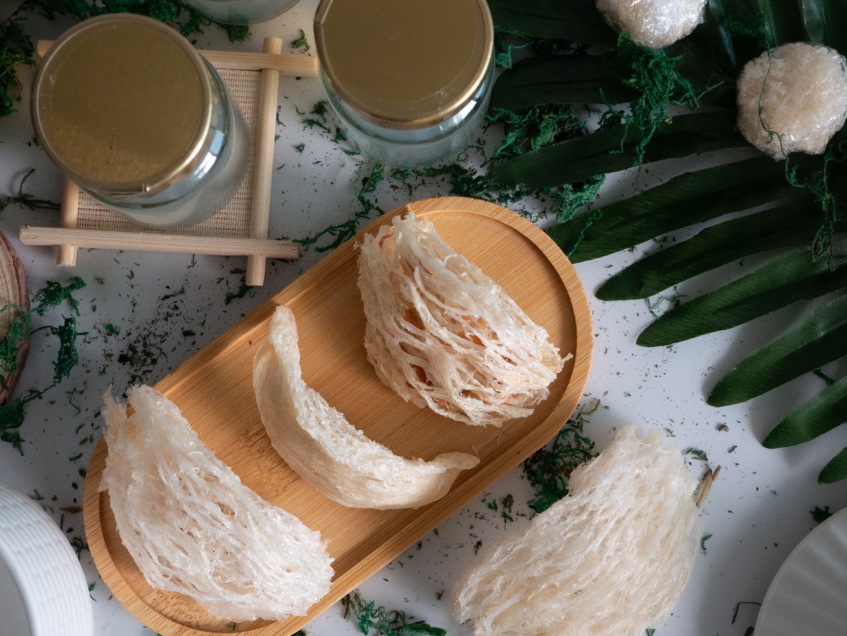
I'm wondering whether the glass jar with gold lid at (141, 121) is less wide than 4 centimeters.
nope

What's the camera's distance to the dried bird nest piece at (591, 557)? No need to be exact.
about 33 centimeters

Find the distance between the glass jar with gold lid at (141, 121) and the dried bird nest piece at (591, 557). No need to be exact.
about 22 centimeters

